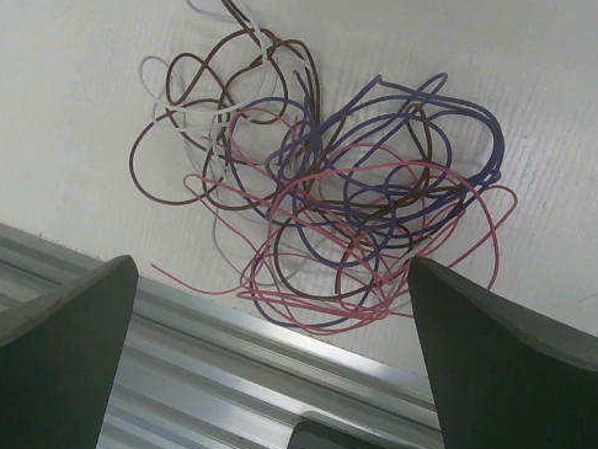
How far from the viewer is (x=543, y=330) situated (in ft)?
0.30

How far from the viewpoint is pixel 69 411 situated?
10.2cm

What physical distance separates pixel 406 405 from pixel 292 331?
0.254 feet

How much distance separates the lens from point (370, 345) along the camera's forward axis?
273mm

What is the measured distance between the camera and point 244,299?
0.28 meters

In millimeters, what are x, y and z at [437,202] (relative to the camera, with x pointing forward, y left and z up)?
(243, -69, 11)

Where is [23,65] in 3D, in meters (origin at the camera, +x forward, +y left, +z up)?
(0.288, 0.172, 0.099)

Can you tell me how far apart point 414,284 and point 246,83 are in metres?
0.16

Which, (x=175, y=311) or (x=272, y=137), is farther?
(x=175, y=311)

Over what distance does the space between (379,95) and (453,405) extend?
0.554 ft

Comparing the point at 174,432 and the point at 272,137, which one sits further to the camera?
the point at 174,432

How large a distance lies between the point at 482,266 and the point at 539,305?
3.3cm

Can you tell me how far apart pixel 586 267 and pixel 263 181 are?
0.550 ft

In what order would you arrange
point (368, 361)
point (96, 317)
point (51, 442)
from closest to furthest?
point (51, 442) → point (96, 317) → point (368, 361)

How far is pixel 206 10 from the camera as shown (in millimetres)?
257

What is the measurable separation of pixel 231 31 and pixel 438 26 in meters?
0.11

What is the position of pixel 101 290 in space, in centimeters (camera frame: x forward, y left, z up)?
(12.0, 5.1, -1.7)

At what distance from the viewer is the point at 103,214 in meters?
0.29

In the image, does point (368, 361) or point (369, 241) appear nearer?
point (369, 241)

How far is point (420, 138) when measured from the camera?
24.5 centimetres

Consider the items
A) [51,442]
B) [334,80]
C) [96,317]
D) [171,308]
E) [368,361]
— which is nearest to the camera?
[51,442]

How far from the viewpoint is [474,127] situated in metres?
0.24

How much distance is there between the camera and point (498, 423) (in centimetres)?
9.4
